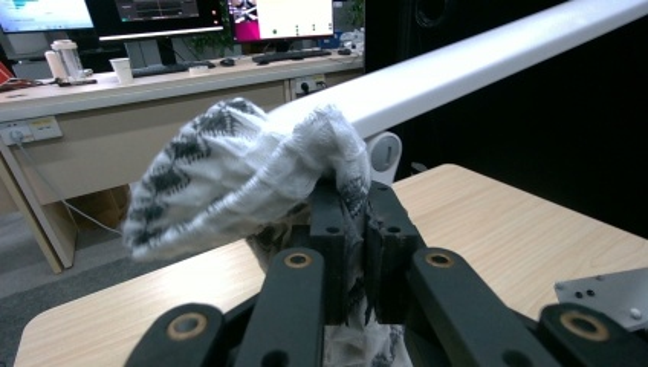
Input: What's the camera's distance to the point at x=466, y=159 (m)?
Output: 1.43 m
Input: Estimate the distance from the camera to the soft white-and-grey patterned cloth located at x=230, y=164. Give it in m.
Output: 0.10 m
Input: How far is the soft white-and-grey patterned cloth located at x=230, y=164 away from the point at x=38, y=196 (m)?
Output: 1.67 m
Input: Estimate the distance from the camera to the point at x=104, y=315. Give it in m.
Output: 0.42 m
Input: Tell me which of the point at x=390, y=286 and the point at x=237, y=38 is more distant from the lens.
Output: the point at x=237, y=38
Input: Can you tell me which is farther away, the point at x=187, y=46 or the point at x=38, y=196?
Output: the point at x=187, y=46
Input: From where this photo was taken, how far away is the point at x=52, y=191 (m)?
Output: 1.35 m
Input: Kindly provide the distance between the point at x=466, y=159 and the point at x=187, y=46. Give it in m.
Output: 3.80 m
